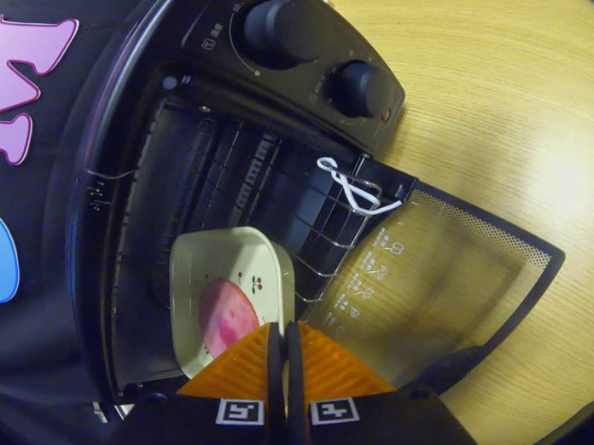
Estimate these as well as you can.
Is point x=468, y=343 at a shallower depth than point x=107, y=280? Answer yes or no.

No

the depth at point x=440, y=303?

The camera is 17.6 cm from point x=440, y=303.

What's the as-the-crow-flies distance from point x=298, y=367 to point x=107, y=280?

Best guess: 9.0 cm.

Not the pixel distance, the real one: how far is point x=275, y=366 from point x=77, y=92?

That's roughly 61.2 cm.

